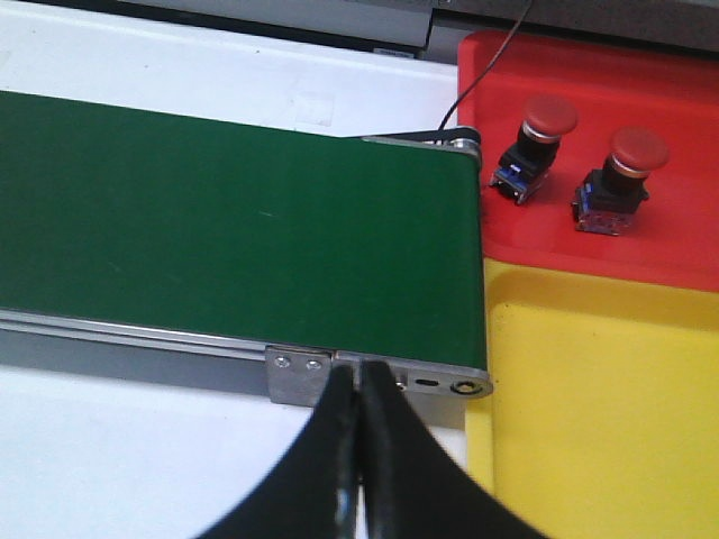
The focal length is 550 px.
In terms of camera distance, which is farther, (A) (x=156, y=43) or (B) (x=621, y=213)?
(A) (x=156, y=43)

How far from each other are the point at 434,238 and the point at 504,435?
12.2 cm

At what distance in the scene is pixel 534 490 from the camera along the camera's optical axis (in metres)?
0.31

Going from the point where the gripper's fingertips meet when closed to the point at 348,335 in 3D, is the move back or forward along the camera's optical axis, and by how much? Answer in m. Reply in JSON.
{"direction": "forward", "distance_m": 0.159}

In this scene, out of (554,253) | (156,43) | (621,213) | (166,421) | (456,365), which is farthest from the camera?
(156,43)

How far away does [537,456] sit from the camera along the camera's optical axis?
31.7 cm

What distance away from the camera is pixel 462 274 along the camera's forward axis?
11.88 inches

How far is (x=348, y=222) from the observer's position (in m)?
0.32

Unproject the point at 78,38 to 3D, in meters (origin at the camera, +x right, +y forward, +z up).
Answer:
(-0.249, 0.499, 0.195)

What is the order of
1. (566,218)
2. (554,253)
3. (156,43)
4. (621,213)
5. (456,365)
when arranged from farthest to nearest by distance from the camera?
1. (156,43)
2. (566,218)
3. (621,213)
4. (554,253)
5. (456,365)

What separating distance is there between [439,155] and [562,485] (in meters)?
0.20

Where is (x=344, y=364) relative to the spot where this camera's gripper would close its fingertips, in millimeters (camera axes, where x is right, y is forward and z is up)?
(-9, 157, -21)

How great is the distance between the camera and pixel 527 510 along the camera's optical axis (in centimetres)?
30.0

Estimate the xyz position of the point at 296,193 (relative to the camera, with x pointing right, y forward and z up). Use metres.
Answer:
(-0.035, 0.324, 0.037)

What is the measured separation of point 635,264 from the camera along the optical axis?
0.36 m

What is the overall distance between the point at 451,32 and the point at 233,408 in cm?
38.3

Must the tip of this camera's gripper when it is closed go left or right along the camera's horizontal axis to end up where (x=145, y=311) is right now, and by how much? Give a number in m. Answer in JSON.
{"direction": "left", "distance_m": 0.106}

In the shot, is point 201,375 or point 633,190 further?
point 633,190

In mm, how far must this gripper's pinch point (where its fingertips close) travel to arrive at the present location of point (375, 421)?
29

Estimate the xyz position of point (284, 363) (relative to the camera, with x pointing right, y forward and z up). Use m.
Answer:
(-0.036, 0.279, -0.054)

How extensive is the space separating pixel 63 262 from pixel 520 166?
0.30m

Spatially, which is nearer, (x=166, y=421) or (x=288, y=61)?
(x=166, y=421)

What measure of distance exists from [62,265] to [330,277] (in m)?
0.14

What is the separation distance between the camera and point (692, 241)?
16.62 inches

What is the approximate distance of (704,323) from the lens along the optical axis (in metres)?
0.37

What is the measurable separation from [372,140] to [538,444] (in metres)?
0.21

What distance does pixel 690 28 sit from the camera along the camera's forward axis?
461mm
